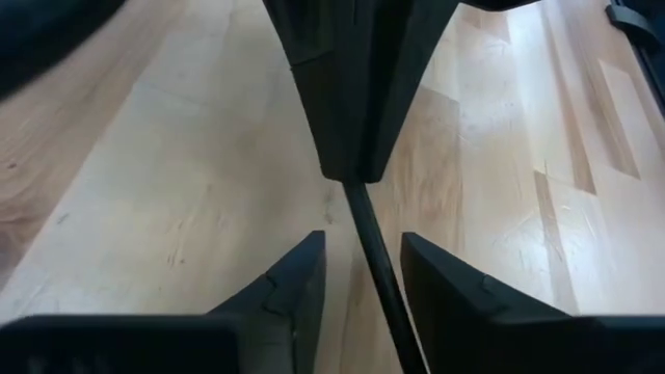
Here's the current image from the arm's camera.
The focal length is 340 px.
> At what distance from the camera does the point at 452,262 appear (centimetres)? Use a full sentence.
The distance between the camera and the point at 452,262 comes out to 8.3 cm.
> I'm trying to tell which is farther from the camera, the point at 17,347 or the point at 337,141. Use a full sentence.
Depth comparison of the point at 17,347 and the point at 337,141: the farther is the point at 337,141.
> Estimate depth: the point at 636,118. In centimetres, please. Use a full sentence.
The point at 636,118 appears at a camera distance of 23.4 cm.
> How far does the camera sit from the point at 351,193 (centimetres)? Use a full sentence.
From the viewpoint of this photo, the point at 351,193 is 9.7 cm away.
> What's the depth to the point at 469,304 (centimetres)? Use a full sentence.
In this image, the depth of the point at 469,304 is roughly 6.4 cm.
